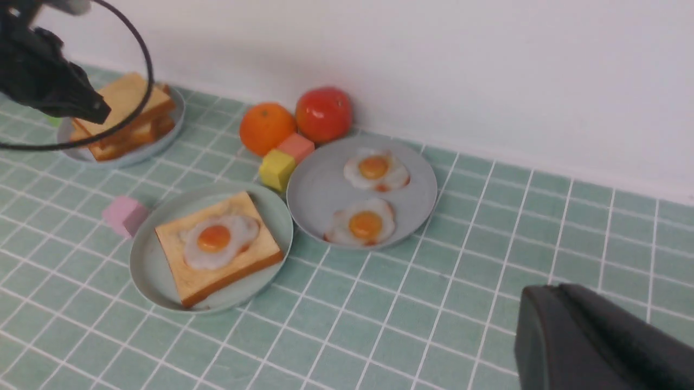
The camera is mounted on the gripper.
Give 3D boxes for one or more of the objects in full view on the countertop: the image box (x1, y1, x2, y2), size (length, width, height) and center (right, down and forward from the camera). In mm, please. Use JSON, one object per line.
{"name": "gray plate", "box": [130, 182, 293, 313], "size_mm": [182, 177, 17], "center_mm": [-159, 56, 593]}
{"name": "pink cube", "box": [102, 196, 149, 238], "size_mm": [39, 37, 36], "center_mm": [-271, 30, 618]}
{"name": "yellow cube", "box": [259, 149, 297, 192], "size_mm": [39, 38, 36], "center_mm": [-89, -28, 649]}
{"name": "gray plate", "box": [286, 135, 438, 250], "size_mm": [184, 165, 15], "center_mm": [21, -10, 633]}

